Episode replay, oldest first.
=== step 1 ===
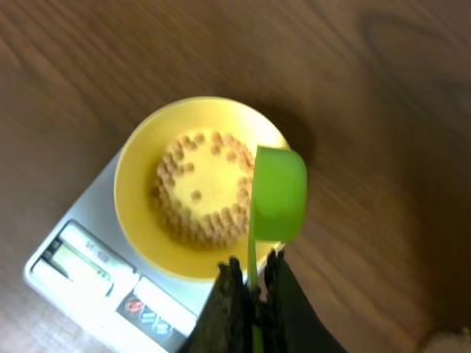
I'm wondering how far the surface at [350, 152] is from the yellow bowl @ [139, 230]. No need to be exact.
About 0.21 m

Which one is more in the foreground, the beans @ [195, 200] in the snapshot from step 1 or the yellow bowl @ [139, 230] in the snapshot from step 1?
The yellow bowl

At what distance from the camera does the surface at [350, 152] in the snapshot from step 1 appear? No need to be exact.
About 0.30 m

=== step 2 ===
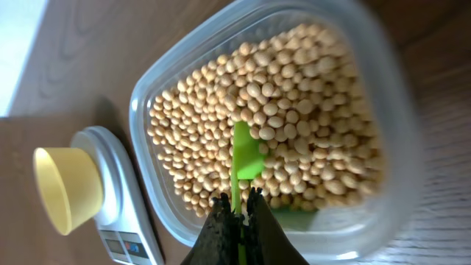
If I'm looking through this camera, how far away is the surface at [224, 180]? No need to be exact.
About 0.16 m

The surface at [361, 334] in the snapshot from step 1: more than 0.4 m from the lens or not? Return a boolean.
False

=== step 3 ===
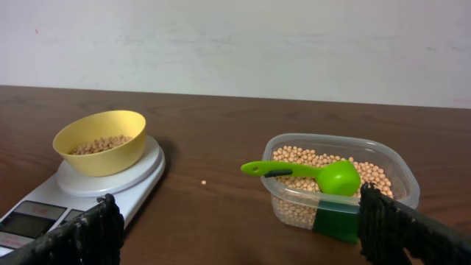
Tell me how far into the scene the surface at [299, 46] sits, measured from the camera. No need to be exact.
About 0.54 m

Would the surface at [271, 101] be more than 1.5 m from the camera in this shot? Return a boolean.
False

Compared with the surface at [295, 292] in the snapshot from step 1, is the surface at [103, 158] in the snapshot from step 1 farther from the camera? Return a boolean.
True

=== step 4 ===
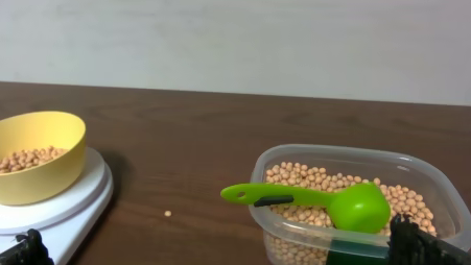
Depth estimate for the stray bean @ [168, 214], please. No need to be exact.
About 0.35 m

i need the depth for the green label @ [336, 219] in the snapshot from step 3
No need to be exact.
About 0.25 m

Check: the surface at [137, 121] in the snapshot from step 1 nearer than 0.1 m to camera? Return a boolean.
False

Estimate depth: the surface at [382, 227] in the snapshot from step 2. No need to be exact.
About 0.08 m

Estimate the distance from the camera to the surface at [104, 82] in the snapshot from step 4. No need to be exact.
About 0.65 m

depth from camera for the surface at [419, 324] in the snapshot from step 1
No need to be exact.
About 0.30 m

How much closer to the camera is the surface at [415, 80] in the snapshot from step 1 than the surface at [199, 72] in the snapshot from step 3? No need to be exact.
0.30 m

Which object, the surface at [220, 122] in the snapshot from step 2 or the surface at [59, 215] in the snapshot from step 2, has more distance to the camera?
The surface at [59, 215] in the snapshot from step 2

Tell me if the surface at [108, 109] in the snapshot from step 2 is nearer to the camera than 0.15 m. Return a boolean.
False

